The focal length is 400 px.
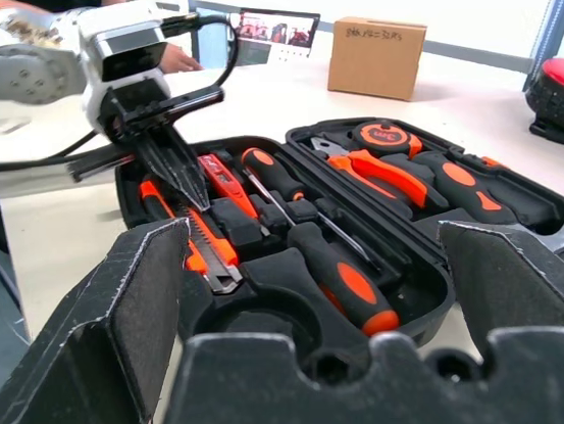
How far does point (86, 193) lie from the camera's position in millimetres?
330

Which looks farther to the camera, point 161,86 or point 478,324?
point 161,86

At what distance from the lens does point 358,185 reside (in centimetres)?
29.6

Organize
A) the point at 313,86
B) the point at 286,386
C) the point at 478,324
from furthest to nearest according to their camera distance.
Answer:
the point at 313,86, the point at 478,324, the point at 286,386

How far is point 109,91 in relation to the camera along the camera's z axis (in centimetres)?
26.9

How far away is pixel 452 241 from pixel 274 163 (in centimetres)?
24.7

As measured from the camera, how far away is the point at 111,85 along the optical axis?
26.8 centimetres

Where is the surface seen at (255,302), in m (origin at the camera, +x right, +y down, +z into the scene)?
(-0.014, 0.047, 0.210)

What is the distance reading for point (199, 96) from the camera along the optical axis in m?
0.30

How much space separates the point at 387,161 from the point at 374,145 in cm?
3.5

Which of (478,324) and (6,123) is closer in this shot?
(478,324)

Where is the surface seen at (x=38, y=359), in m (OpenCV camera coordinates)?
(-0.033, 0.020, 0.054)

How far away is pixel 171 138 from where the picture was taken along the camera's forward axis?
0.30 m

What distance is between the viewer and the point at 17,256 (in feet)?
0.86

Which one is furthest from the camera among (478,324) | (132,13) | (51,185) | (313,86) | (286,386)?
(313,86)

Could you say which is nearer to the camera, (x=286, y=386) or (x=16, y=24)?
(x=286, y=386)

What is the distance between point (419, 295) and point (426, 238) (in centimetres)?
3.9

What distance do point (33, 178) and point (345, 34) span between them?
0.44m

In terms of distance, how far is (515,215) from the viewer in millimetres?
282

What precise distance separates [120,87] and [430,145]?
276 mm

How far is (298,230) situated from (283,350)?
0.20 m

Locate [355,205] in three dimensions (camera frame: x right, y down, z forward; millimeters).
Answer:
(49, -4, 271)

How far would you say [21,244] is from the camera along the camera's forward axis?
0.27m
